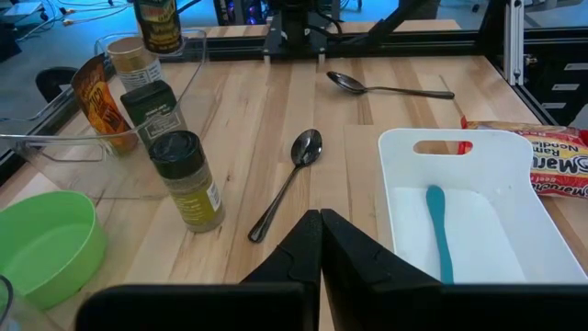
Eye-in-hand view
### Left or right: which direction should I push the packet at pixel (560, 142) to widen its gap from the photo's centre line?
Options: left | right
right

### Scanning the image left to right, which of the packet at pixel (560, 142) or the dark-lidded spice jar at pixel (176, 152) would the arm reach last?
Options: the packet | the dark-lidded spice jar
the packet

